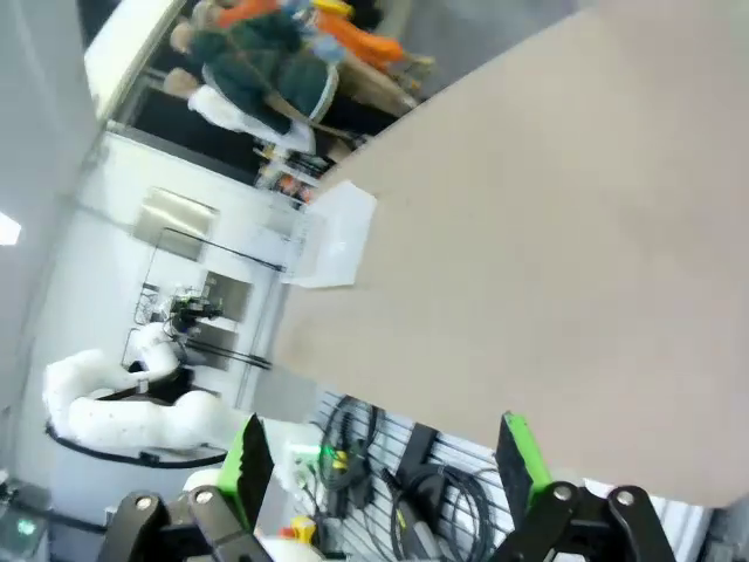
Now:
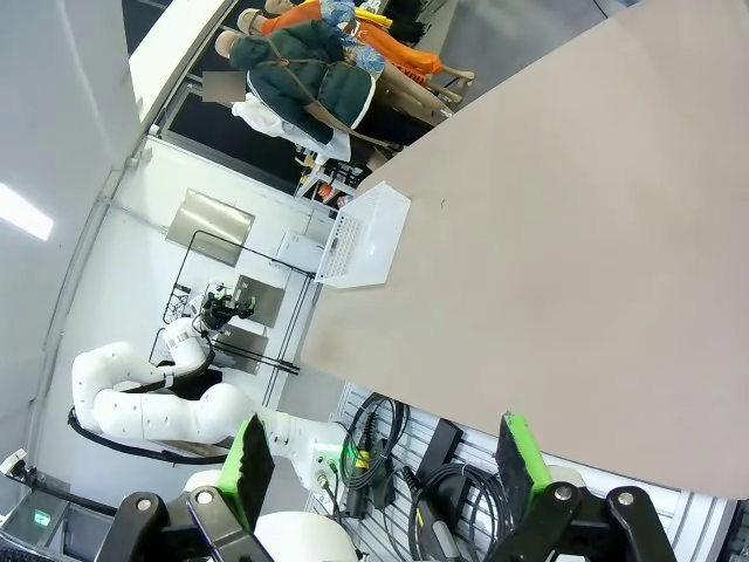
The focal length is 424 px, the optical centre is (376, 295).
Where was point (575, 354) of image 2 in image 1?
[550, 364]
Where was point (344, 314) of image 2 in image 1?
[313, 315]
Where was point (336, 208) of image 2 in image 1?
[299, 200]
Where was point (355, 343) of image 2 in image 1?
[325, 345]
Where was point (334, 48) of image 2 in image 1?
[292, 38]
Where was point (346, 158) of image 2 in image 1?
[307, 149]
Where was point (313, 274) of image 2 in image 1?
[280, 267]
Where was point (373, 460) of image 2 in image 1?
[351, 461]
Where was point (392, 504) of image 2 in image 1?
[372, 503]
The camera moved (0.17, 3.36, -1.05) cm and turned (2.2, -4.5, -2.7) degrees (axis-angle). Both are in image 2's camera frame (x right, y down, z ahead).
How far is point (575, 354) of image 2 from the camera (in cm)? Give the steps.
Same point in image 1: (550, 364)
Lens distortion: too large to triangulate
Estimated depth: about 38.2 cm
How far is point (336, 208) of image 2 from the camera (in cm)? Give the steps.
Same point in image 1: (299, 200)
Lens distortion: small
Without the rotation = (299, 200) rotated by (-2.2, 4.5, 2.7) degrees = (338, 215)
Parallax in y = 215 - 208 = 7 px, too small to triangulate
Estimated depth: about 380.0 cm
